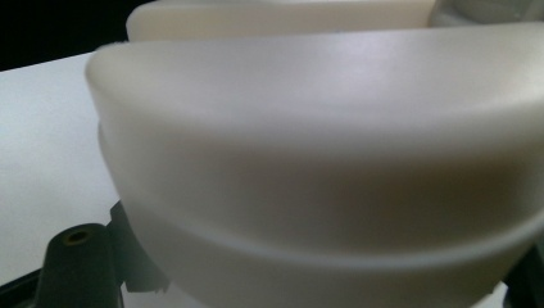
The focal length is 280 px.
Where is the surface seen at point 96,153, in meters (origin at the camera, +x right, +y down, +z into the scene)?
(-0.131, 0.000, 0.208)

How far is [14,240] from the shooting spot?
0.483ft

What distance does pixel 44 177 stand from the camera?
0.19 meters

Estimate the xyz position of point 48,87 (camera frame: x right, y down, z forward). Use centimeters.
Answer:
(-23.8, -7.0, 29.5)

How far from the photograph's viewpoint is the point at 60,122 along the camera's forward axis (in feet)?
0.79

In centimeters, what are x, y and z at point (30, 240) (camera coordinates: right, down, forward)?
(-12.8, 4.6, 14.7)

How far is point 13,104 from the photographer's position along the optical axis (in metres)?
0.26

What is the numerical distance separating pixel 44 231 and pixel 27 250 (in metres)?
0.01

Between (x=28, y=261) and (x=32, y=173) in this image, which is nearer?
(x=28, y=261)

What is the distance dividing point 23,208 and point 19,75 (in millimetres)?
248

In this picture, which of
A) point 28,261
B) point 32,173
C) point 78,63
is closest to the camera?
point 28,261

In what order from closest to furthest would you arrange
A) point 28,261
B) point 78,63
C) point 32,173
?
point 28,261, point 32,173, point 78,63

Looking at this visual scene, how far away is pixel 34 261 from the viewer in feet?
0.45

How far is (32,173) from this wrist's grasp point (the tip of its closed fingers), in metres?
0.19

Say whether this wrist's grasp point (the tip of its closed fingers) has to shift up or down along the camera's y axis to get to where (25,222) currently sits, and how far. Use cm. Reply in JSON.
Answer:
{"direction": "down", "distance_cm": 3.2}

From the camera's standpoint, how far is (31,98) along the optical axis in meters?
0.28

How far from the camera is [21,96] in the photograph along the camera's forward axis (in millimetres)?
277

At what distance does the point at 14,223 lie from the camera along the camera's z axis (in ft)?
0.51

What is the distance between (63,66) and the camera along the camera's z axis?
347 mm

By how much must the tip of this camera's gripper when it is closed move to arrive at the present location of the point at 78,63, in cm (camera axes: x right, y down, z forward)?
(-25.8, -12.3, 24.5)

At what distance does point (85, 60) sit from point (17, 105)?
0.419ft

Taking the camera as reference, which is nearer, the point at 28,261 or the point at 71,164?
the point at 28,261

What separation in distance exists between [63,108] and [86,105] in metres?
0.02

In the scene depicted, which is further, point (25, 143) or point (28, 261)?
point (25, 143)

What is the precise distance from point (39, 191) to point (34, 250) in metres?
0.05

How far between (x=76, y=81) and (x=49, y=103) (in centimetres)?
5.2
